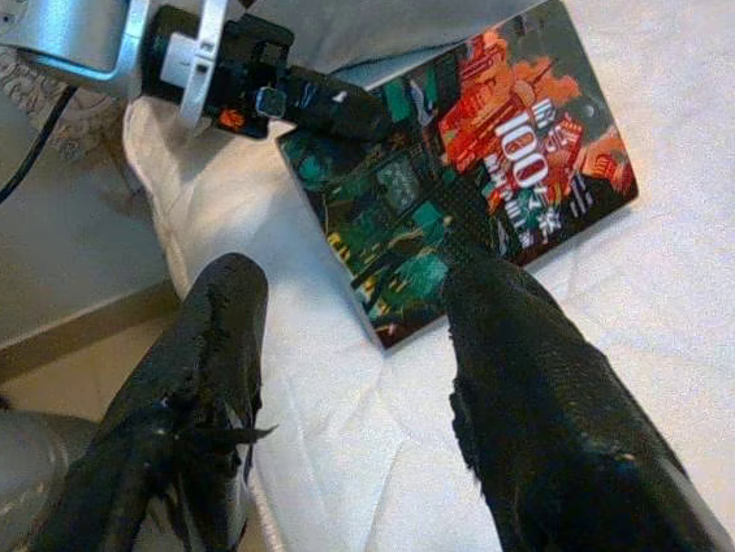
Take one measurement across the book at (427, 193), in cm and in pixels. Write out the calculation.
True size ≈ 19.4 cm
Endpoints: (330, 244), (605, 103)
Apparent size = √((605 - 330)² + (244 - 103)²) = 309 px
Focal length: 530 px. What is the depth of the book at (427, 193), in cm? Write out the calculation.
Depth = focal length · true size / apparent size = 530 · 19.4 / 309 = 33.3 cm
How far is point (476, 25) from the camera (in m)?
0.49
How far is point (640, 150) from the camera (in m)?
0.39
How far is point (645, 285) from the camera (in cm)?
31.6
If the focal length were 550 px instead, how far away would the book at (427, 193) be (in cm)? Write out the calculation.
Depth = focal length · true size / apparent size = 550 · 19.4 / 309 = 34.5 cm
